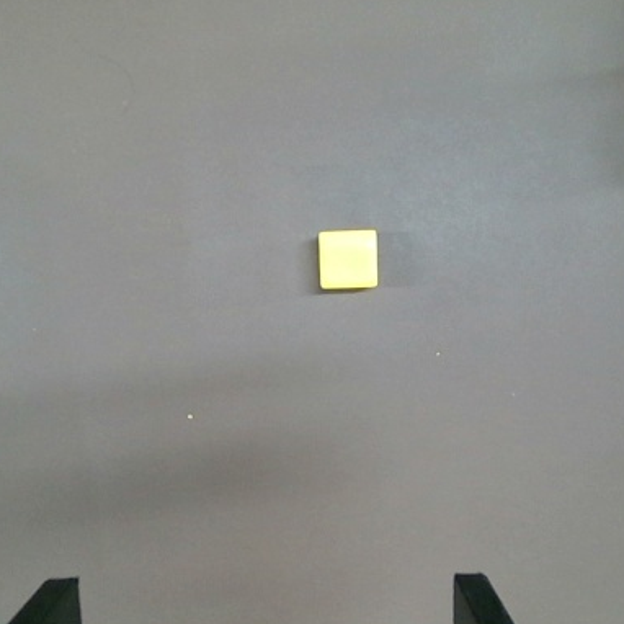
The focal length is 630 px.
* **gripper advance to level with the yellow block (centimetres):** 40.2
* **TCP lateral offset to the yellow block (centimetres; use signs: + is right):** 5.0
